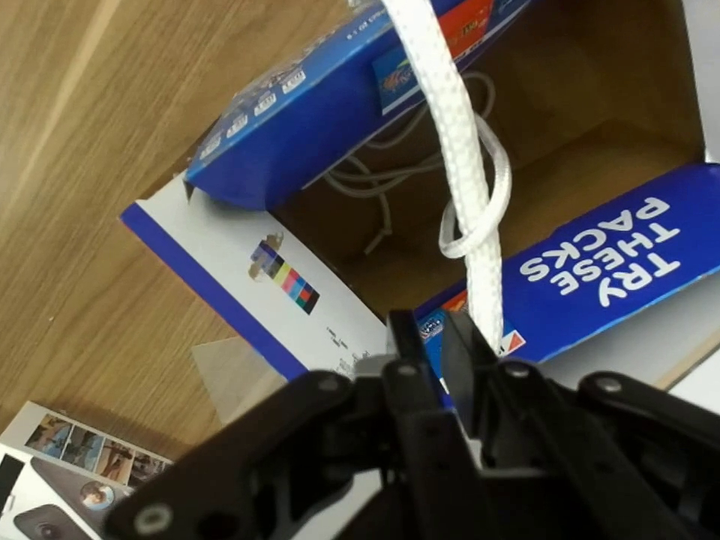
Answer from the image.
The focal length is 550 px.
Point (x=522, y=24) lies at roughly 41.3cm from the camera.
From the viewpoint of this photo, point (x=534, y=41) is 41.7cm away.
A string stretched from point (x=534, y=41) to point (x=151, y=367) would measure 42.7cm.
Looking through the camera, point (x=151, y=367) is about 51.0cm away.
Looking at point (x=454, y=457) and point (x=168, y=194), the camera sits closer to point (x=454, y=457).
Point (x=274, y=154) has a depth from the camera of 22.5cm.
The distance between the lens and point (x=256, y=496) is 9.2cm.
